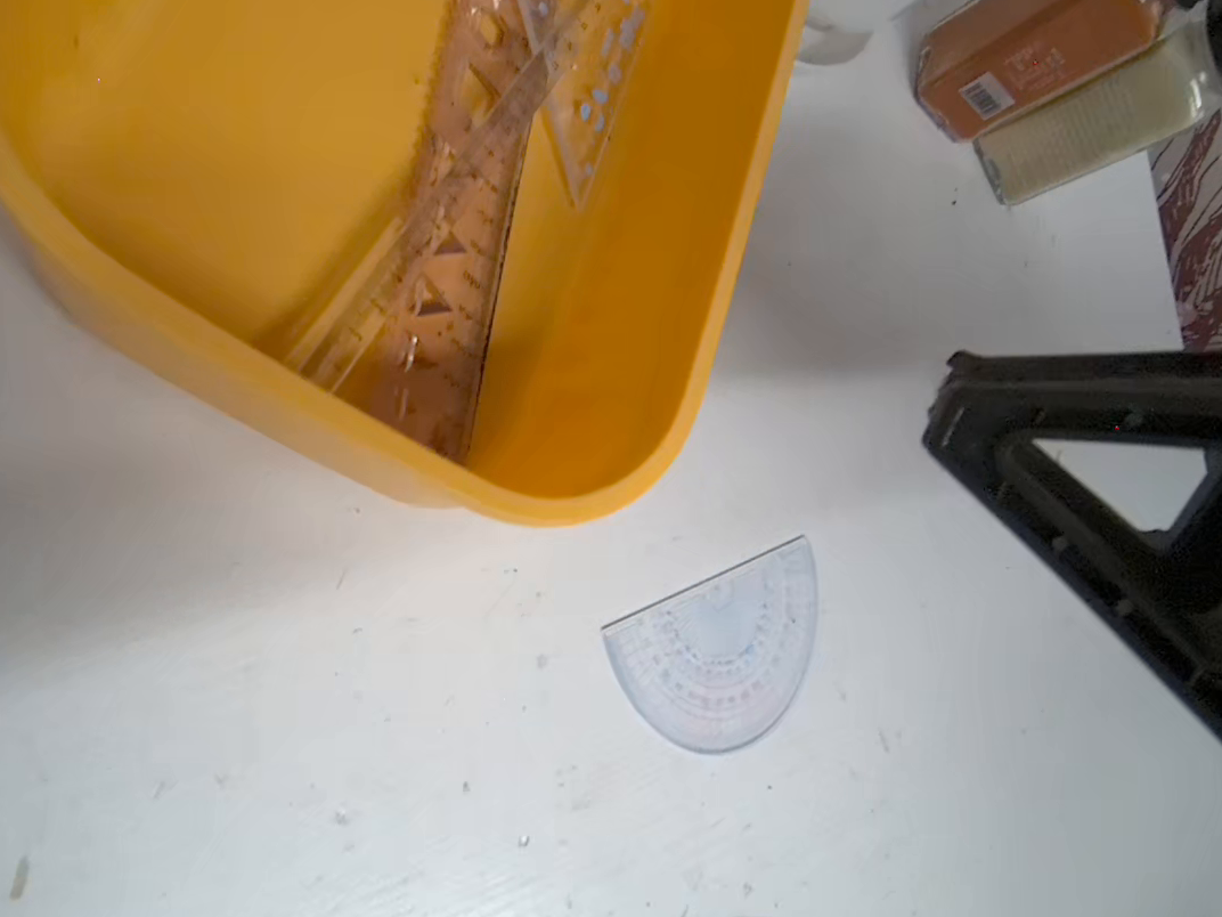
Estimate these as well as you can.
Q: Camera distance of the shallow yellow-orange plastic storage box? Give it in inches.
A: 7.7
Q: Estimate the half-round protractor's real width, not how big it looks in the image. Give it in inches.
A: 2.3
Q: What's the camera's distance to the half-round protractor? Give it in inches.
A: 10.6
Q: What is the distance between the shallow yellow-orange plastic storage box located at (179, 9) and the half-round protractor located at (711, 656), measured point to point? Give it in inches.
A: 9.4
